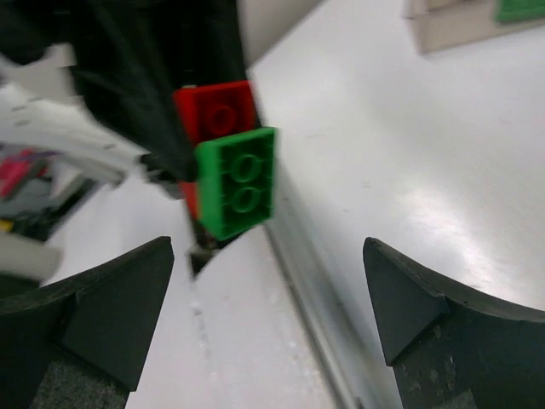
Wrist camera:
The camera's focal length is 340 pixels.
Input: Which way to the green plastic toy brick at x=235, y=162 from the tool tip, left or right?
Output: left
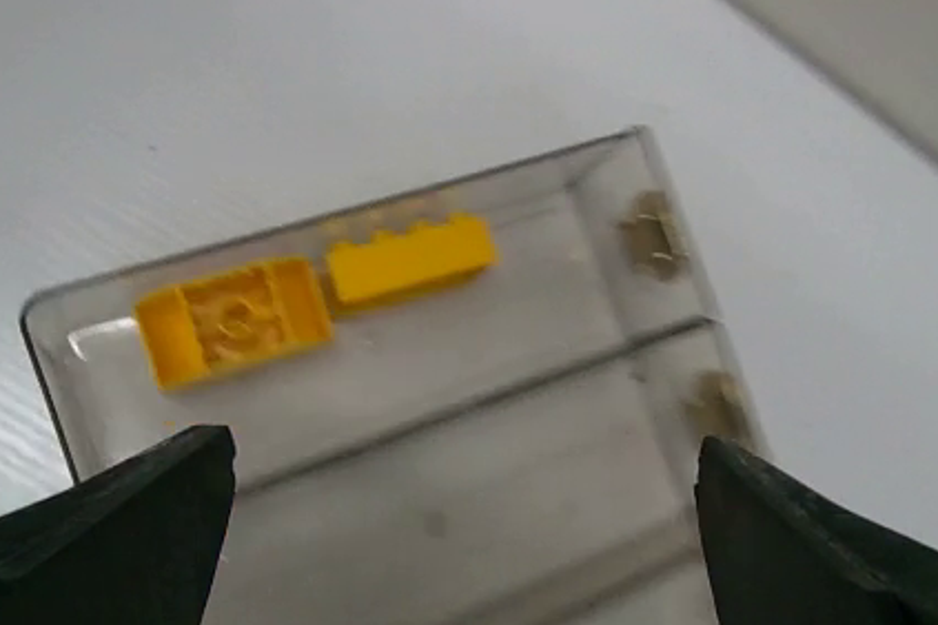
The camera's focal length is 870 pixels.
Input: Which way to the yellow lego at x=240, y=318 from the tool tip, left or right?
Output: left
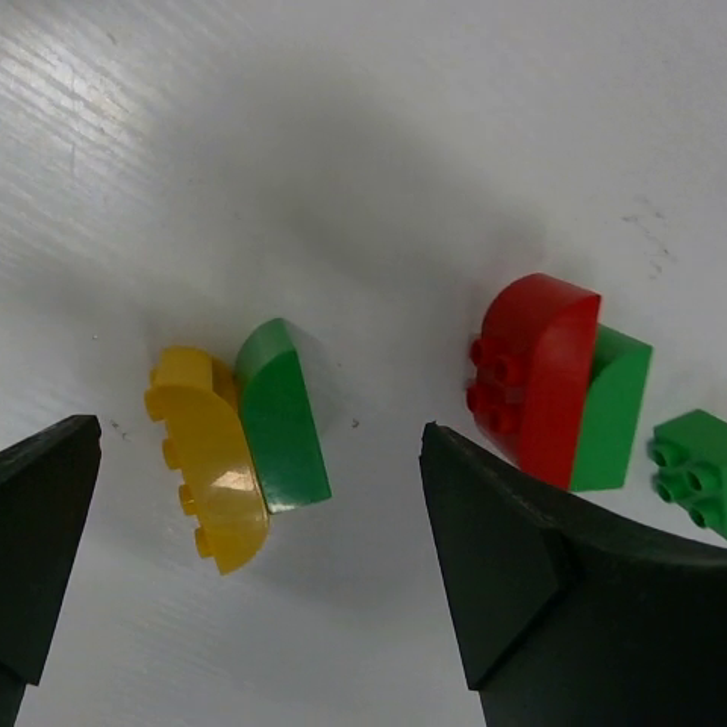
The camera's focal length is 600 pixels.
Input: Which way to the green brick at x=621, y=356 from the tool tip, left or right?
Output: right
